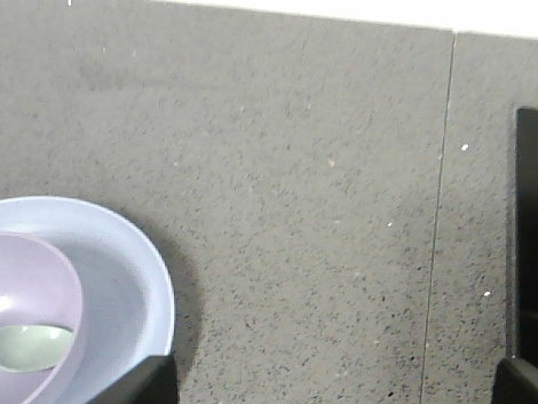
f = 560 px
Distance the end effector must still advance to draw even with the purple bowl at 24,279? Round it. approx. 0.26 meters
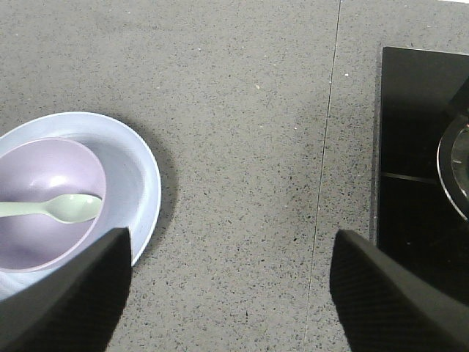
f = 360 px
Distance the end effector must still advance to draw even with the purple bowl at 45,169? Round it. approx. 0.28 meters
